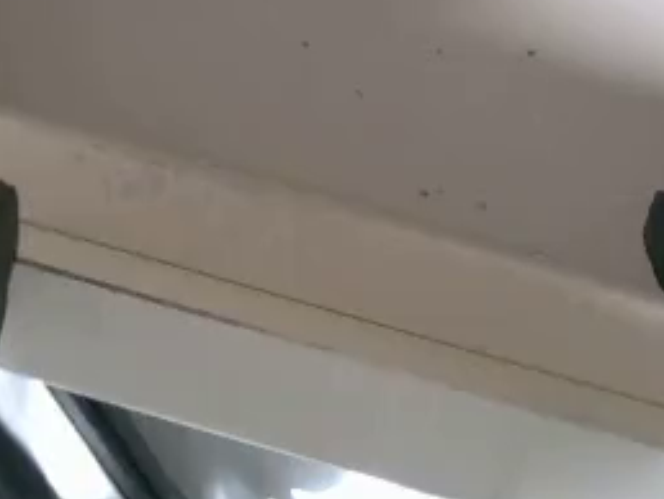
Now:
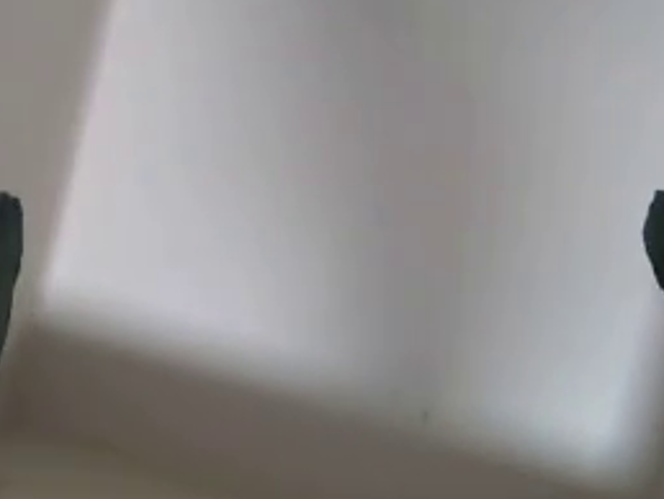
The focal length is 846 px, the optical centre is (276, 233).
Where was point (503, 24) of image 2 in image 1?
out of view
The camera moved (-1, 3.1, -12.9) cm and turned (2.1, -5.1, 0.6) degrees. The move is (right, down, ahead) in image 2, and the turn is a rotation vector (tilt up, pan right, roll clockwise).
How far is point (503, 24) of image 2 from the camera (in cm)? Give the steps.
Same point in image 1: out of view, so can't triangulate
Estimated depth: about 42.9 cm
